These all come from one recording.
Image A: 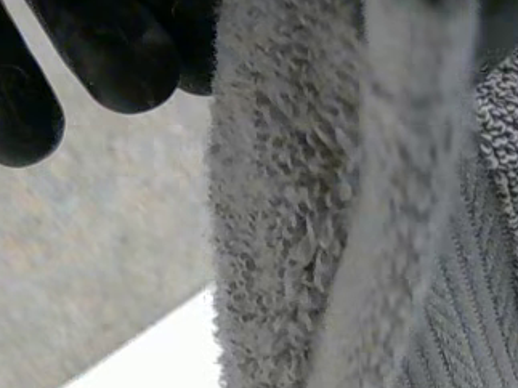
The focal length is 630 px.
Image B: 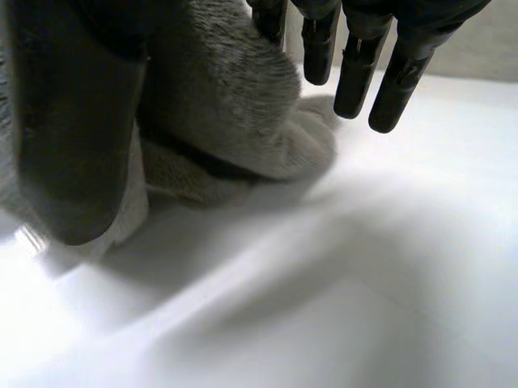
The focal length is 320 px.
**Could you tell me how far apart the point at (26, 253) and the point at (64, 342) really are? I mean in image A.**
Around 11 cm

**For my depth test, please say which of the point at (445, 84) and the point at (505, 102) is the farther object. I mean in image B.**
The point at (445, 84)

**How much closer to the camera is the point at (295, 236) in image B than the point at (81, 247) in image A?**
45 cm

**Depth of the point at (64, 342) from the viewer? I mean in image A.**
Around 69 cm

